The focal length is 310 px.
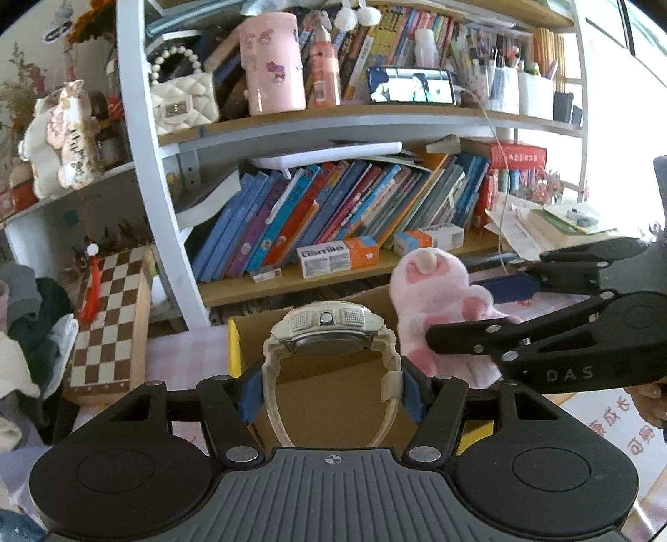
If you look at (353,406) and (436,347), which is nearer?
(436,347)

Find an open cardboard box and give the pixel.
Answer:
(329, 400)

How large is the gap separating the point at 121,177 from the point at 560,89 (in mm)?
1114

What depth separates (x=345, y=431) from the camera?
319 mm

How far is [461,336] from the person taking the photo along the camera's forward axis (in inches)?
5.82

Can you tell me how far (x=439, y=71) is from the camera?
42.6 centimetres

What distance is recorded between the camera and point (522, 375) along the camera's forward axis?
0.348ft

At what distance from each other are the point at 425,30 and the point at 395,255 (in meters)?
0.451

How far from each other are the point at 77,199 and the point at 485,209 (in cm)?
101.1

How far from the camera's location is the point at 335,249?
561 mm

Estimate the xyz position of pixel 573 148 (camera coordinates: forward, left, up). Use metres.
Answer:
(0.575, -0.627, 0.366)

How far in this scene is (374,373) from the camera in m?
0.395

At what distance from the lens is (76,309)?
15.89 inches

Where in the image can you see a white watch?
[332,334]

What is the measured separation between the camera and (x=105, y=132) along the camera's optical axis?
39.0 cm

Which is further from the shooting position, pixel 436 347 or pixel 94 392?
pixel 94 392

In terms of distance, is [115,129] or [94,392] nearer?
[94,392]

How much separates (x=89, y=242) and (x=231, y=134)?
15.66 inches

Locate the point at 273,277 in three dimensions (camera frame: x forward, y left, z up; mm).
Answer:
(567, 113, 20)
